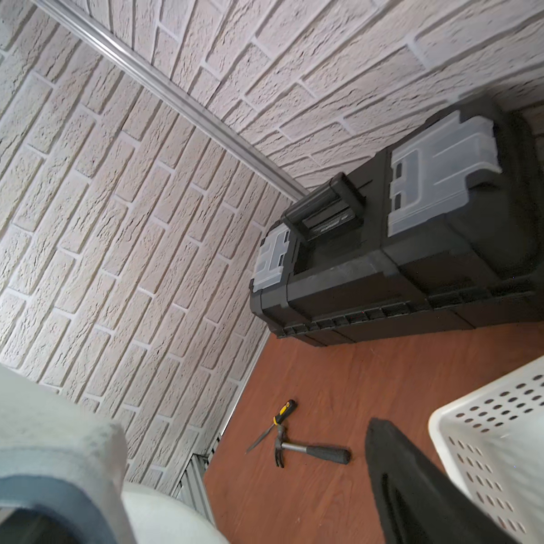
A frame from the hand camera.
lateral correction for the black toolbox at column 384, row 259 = right
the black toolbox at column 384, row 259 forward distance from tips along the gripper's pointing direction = 24.5 centimeters
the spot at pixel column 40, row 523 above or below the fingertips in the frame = below
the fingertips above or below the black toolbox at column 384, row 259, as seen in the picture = below
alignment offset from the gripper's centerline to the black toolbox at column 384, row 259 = right: 15.0 centimeters, then down: 5.6 centimeters
